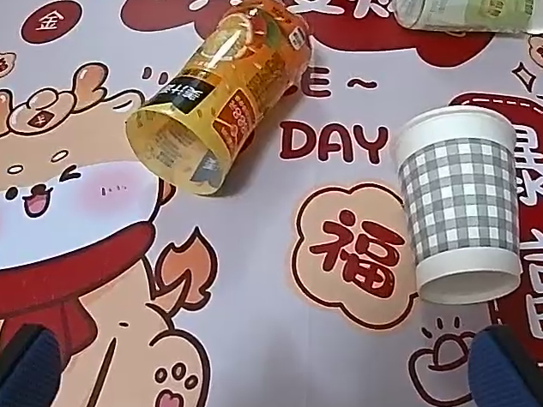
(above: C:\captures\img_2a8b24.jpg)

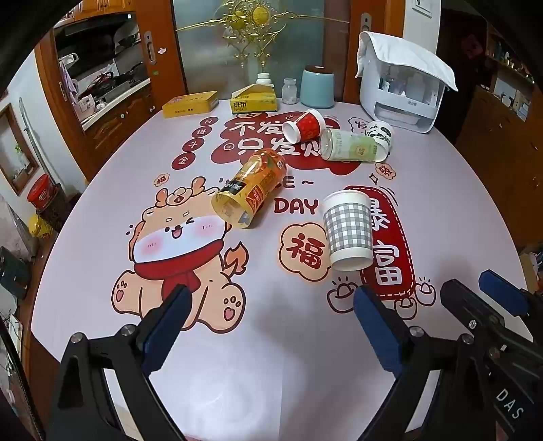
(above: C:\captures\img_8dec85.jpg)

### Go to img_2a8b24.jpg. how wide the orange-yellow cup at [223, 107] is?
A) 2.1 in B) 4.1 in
A

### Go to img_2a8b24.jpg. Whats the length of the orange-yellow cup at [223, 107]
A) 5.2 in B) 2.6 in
A

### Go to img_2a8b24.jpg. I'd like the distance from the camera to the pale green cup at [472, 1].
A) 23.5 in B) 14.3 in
B

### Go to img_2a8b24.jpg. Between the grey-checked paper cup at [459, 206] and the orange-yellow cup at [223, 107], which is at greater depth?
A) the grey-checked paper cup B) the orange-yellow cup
B

